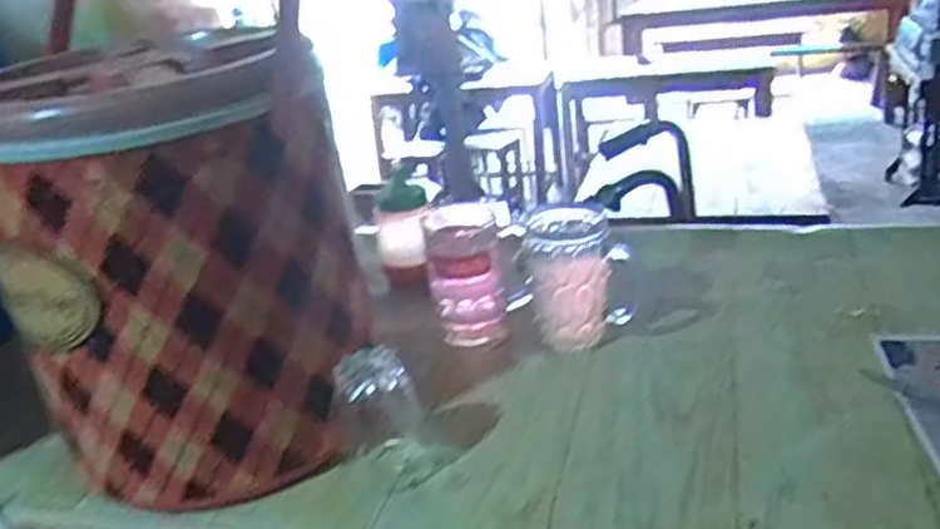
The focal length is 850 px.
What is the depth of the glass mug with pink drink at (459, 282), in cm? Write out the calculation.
Edges: (460, 202), (475, 346)
True size ≈ 13.9 cm
Size in pixels = √((475 - 460)² + (346 - 202)²) = 145 px
Depth = focal length · true size / size in pixels = 850 · 13.9 / 145 = 81.5 cm
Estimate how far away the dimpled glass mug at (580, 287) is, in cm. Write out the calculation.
Edges: (573, 203), (573, 352)
True size ≈ 14.0 cm
Size in pixels = 352 - 203 = 149 px
Depth = focal length · true size / size in pixels = 850 · 14.0 / 149 = 79.9 cm
